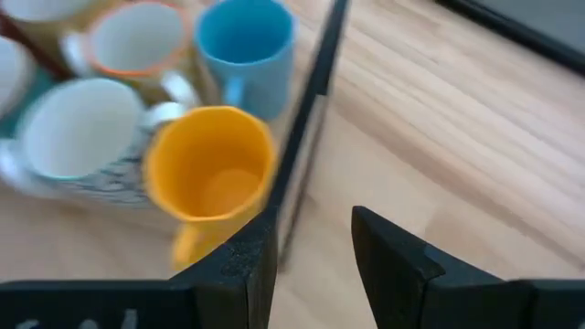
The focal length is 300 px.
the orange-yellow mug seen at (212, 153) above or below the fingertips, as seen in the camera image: above
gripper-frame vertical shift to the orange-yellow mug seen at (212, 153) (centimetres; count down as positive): 2.9
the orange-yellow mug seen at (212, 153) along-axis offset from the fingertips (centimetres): 16.1
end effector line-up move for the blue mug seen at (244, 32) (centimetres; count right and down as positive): [-6.4, -7.8]
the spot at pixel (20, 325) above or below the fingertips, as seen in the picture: below
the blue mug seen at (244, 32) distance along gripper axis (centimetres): 25.4
